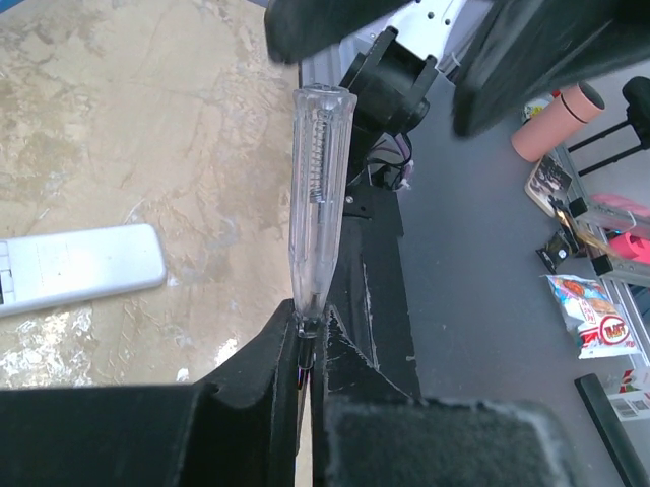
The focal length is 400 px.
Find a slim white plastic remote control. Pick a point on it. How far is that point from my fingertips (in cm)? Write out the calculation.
Where the fingertips would meet: pixel (309, 312), depth ≈ 14.8 cm
Slim white plastic remote control: pixel (57, 269), depth ≈ 28.1 cm
Ahead = object depth - fingertip depth = 28.1 - 14.8 = 13.3 cm
Right of the fingertips ≈ -18.9 cm
Down from the fingertips ≈ -0.8 cm
Distance = √(ahead² + right² + down²) = √(13.3² + (-18.9)² + (-0.8)²) = 23.1 cm
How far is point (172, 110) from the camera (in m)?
0.41
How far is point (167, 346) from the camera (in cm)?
30.8
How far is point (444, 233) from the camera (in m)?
0.51
